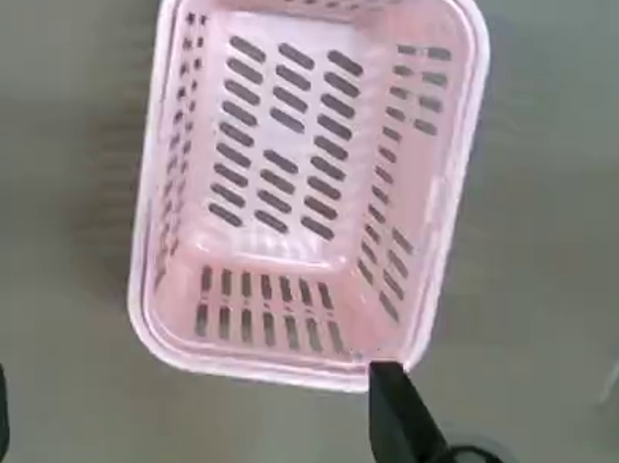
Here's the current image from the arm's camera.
Prompt: Before grasping the pink basket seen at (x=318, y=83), what lateral and vertical alignment move is needed?
[1] 0.084 m right, then 0.068 m down [2] 0.084 m left, then 0.068 m down [3] 0.084 m left, then 0.068 m up [4] 0.084 m right, then 0.068 m up
Response: [4]

Prompt: How far ahead of the fingertips, in the direction they point, is the pink basket?
[1] 0.376 m [2] 0.255 m
Response: [1]

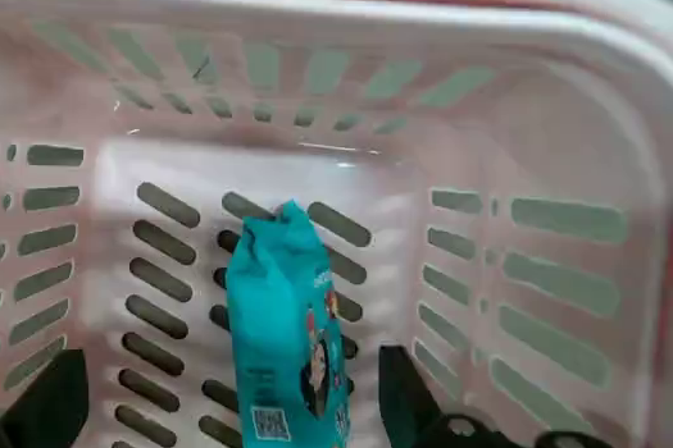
Prompt: How far ahead of the fingertips, in the direction they point, is the teal packet?
[1] 0.034 m [2] 0.023 m [3] 0.051 m [4] 0.075 m
Response: [1]

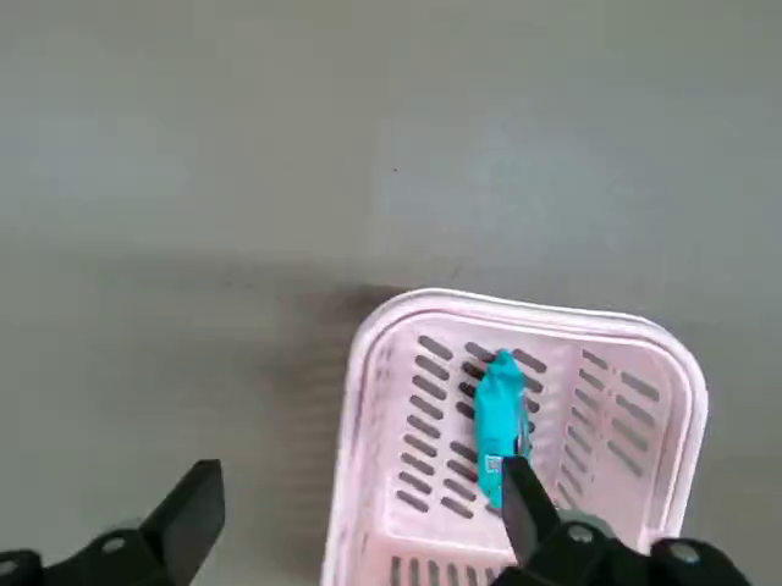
Prompt: How far ahead of the fingertips, in the direction they point, is the pink basket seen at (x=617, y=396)?
[1] 0.090 m [2] 0.049 m [3] 0.168 m [4] 0.026 m
Response: [3]

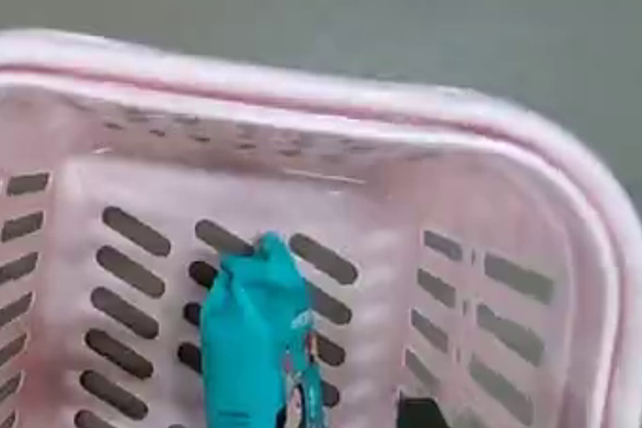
Prompt: How far ahead of the fingertips, in the direction they point, is the pink basket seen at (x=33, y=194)?
[1] 0.279 m [2] 0.592 m [3] 0.132 m
Response: [3]

